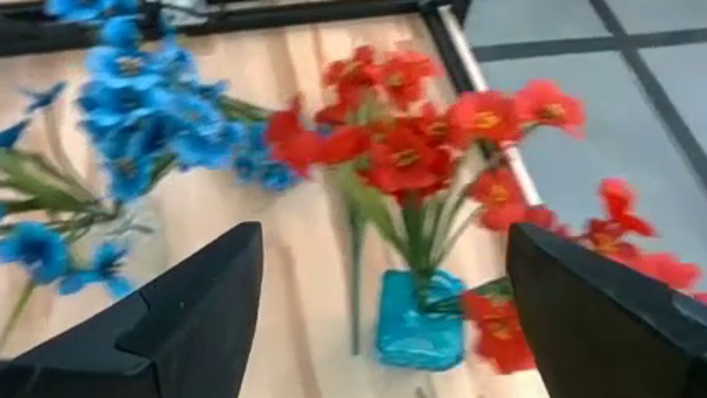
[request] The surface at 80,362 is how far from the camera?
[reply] 58 mm
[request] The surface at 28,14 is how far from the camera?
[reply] 632 mm
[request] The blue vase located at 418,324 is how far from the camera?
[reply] 409 mm
